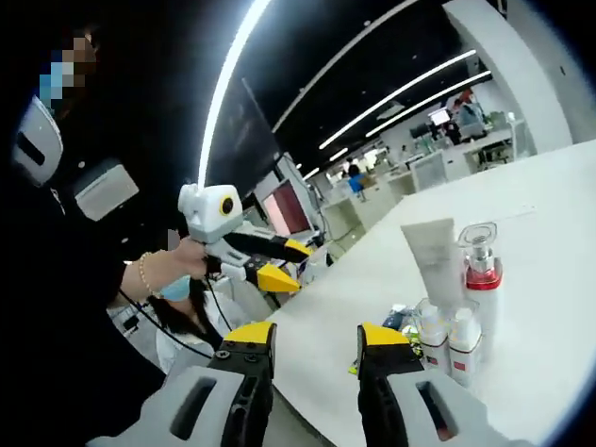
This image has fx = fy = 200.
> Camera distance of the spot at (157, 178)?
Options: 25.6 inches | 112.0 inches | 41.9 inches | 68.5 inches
112.0 inches
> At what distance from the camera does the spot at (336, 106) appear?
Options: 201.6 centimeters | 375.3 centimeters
375.3 centimeters
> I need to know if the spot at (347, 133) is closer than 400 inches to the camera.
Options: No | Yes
Yes
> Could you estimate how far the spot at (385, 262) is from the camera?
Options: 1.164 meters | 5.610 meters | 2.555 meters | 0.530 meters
0.530 meters
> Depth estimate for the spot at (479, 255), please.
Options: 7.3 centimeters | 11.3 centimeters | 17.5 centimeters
11.3 centimeters
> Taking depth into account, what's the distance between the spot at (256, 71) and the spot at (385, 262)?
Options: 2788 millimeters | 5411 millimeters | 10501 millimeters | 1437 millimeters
2788 millimeters
